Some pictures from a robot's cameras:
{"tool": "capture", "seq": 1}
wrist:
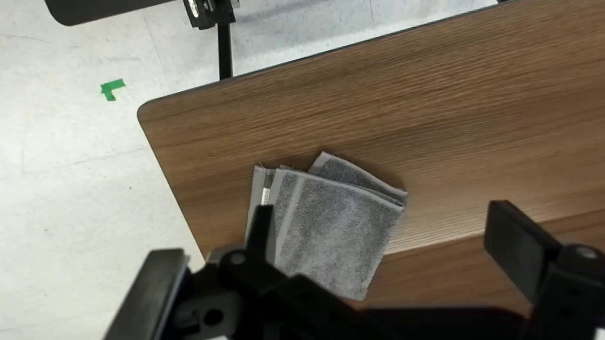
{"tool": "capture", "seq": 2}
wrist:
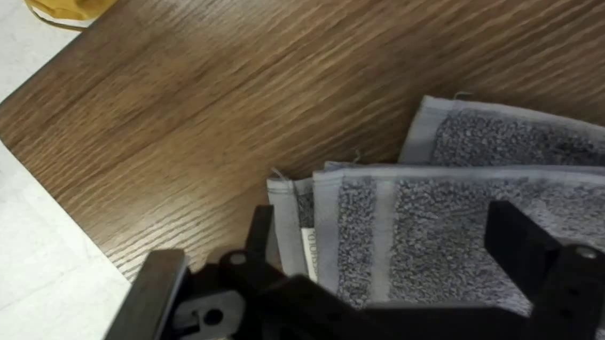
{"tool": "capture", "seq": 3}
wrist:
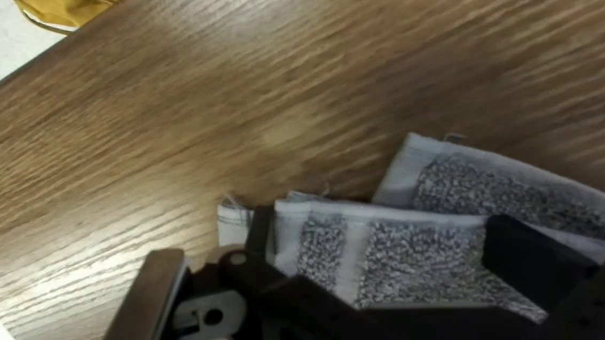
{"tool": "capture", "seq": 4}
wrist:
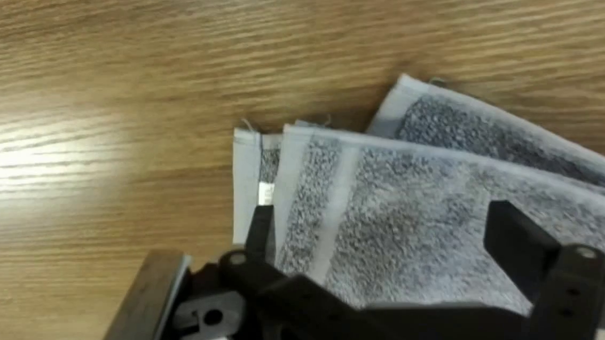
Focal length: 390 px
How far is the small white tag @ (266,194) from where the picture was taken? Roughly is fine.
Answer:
approximately 223 millimeters
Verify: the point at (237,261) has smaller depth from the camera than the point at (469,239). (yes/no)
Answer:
yes
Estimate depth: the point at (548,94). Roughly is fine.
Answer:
approximately 183 millimeters
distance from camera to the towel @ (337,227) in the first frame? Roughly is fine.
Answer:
approximately 512 millimeters
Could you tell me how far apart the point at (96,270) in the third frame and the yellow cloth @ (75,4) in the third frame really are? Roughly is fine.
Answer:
approximately 742 millimeters
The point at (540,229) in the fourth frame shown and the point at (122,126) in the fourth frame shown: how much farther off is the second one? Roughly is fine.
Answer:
approximately 97 millimeters
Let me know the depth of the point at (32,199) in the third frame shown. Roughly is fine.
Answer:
approximately 203 millimeters
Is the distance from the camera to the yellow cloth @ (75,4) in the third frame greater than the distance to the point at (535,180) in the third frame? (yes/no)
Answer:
yes
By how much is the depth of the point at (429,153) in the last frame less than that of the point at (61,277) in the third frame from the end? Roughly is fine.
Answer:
1010 millimeters
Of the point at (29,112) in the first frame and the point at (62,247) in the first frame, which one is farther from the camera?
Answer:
the point at (62,247) in the first frame
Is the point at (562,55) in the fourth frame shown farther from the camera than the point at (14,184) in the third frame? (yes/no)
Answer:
no
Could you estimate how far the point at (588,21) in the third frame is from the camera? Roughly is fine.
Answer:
approximately 134 millimeters
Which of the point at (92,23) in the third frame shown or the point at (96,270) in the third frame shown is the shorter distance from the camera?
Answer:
the point at (92,23) in the third frame shown
